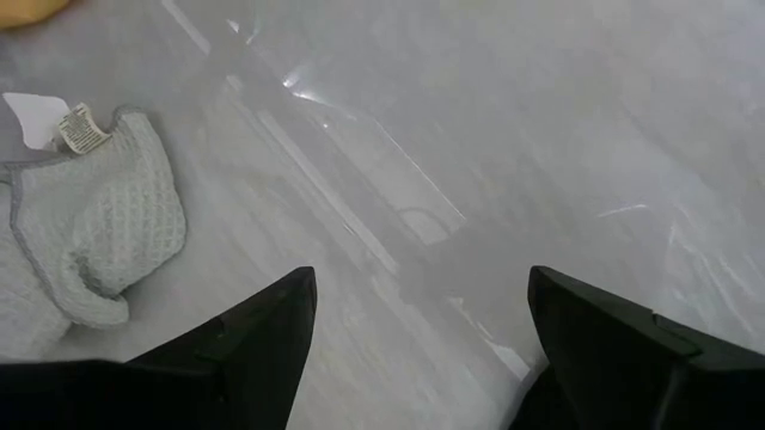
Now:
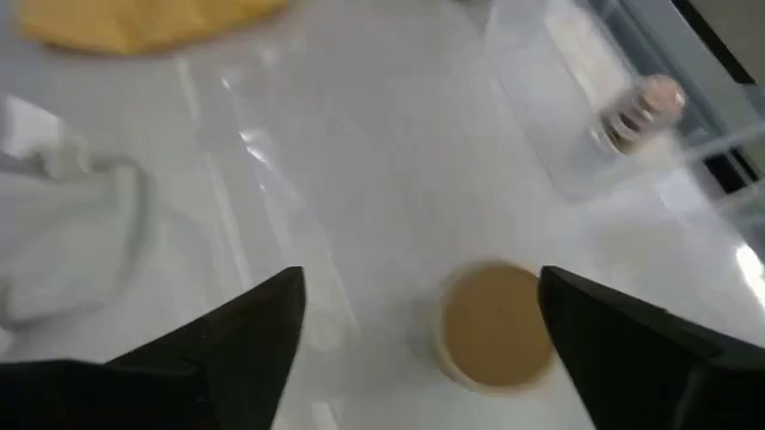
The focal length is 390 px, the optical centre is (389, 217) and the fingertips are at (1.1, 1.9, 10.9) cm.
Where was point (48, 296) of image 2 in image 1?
[126, 260]
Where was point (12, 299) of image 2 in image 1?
[97, 268]
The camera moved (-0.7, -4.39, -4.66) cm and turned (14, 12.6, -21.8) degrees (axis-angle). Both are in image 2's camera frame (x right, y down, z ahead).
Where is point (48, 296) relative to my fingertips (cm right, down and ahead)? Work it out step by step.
Same point in image 1: (126, 260)
Lens distortion: small
Corrected for the turn = (126, 260) rotated by (-14, -12.6, 21.8) degrees = (-49, 231)
Disparity in x = -49 - 48 = -97 px
Pixels from centre = -49 - 389 = -438 px
Depth = (focal length × move right - pixels from centre × move ahead) / disparity = (390 × (-0.7) - (-438) × (-4.66)) / (-97) = (-273 - 2041.08) / (-97) = -2314.08 / (-97) = 23.9 cm
Right of the camera ≈ -21.2 cm
Down from the camera ≈ 4.9 cm
From the fingertips = (right, down, depth) - fingertips = (-21.2, 4.9, 23.9) - (1.1, 1.9, 10.9) = (-22.3, 3.0, 13.0) cm
Between the fingers? no
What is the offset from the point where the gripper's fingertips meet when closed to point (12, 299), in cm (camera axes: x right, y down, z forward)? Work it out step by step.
Same point in image 1: (97, 268)
Lens distortion: small
Corrected for the turn = (97, 268) rotated by (-14, -12.6, 21.8) degrees = (-96, 226)
Disparity in x = -96 - 12 = -108 px
Pixels from centre = -96 - 389 = -485 px
Depth = (focal length × move right - pixels from centre × move ahead) / disparity = (390 × (-0.7) - (-485) × (-4.66)) / (-108) = (-273 - 2260.1) / (-108) = -2533.1 / (-108) = 23.5 cm
Right of the camera ≈ -23.0 cm
Down from the camera ≈ 5.0 cm
From the fingertips = (right, down, depth) - fingertips = (-23.0, 5.0, 23.5) - (1.1, 1.9, 10.9) = (-24.1, 3.1, 12.6) cm
Between the fingers? no
